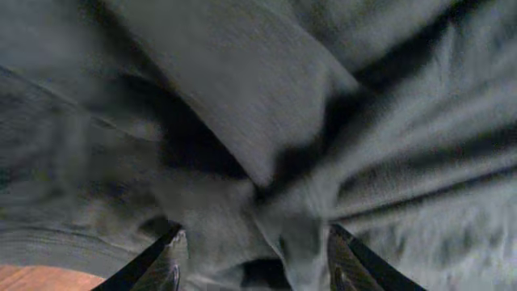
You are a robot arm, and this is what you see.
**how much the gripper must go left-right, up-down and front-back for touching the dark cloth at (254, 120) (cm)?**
0.1 left; 4.1 up; 1.3 forward

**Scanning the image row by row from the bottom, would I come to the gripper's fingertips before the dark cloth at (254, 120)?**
yes

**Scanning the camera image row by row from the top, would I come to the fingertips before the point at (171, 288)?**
yes

